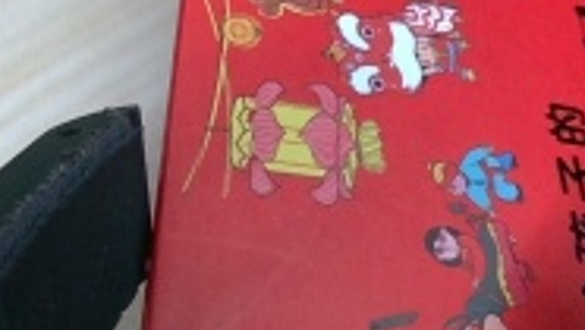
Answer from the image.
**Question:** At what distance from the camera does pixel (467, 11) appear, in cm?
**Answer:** 13.7 centimetres

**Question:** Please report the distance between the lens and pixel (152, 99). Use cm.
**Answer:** 16.7 centimetres

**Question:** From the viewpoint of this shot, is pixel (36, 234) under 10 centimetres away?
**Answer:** yes

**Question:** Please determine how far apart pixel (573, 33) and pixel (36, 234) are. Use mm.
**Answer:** 122 millimetres

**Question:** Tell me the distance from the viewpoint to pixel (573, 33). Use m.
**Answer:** 0.145 metres

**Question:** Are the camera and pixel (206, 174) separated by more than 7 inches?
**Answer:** no

